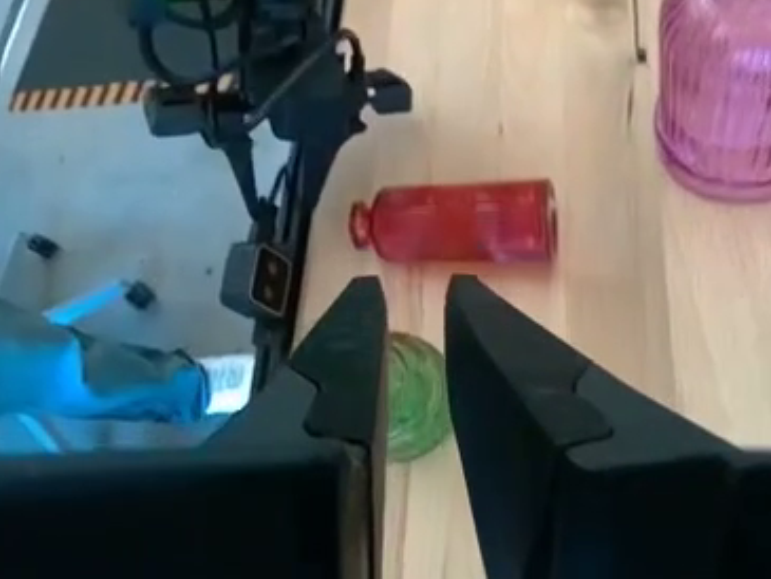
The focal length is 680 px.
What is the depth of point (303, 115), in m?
0.424
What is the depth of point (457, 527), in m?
0.405
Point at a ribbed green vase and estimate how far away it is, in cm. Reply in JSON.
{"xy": [419, 408], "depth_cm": 36.7}
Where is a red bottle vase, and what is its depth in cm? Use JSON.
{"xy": [491, 220], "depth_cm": 39.5}
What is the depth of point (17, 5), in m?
2.289
